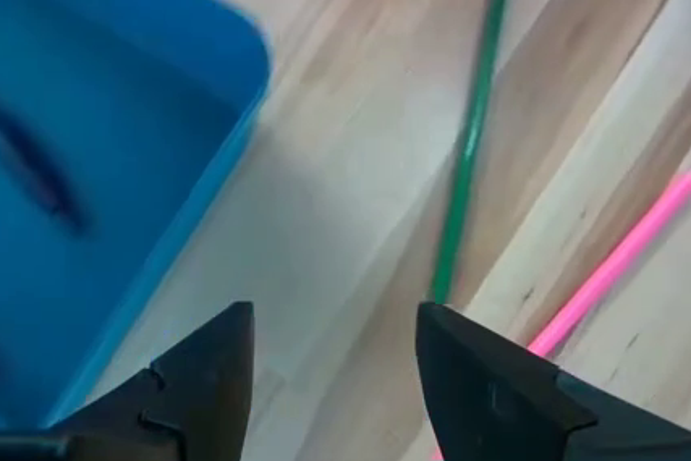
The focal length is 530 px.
**Question:** What horizontal direction, left or right, takes the pink pencil located at (x=617, y=257) to the green pencil located at (x=471, y=122) in this picture?
**Answer:** left

**Question:** Would the fingertips go beyond being level with the pink pencil located at (x=617, y=257) if the gripper moved 200 mm the way it points?
**Answer:** yep

**Question:** Should the gripper move down or up in the image if it needs to close in on the green pencil located at (x=471, y=122)?
**Answer:** up

**Question:** To get the pink pencil located at (x=617, y=257) onto the green pencil located at (x=471, y=122), is the required image direction down or up?
**Answer:** up

**Question:** Will moving the gripper forward by 90 mm undershoot the green pencil located at (x=471, y=122) at the fingertips?
**Answer:** yep

